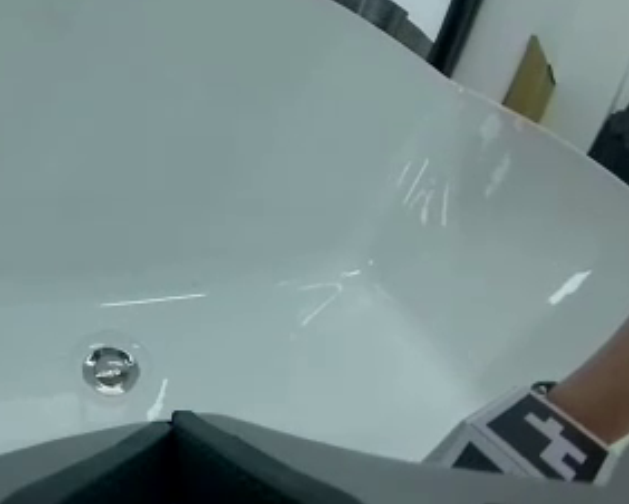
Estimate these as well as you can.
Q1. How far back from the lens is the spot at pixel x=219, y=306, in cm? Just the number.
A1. 46.3

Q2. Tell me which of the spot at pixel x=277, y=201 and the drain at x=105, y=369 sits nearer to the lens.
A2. drain at x=105, y=369

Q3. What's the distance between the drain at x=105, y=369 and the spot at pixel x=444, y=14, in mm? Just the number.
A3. 1711

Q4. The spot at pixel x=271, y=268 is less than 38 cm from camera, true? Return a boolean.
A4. False

